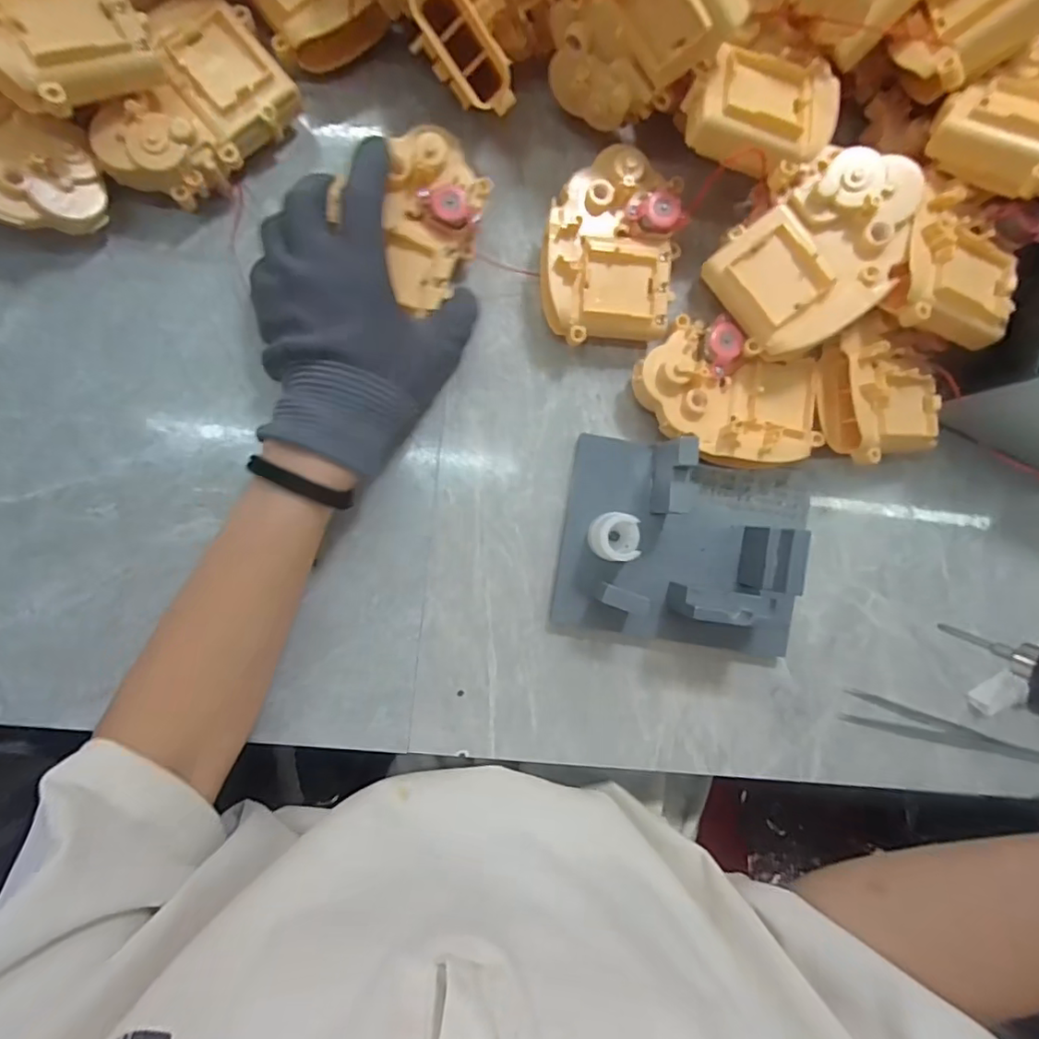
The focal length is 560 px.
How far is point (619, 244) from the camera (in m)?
0.29
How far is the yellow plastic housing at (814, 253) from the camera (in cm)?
28.4
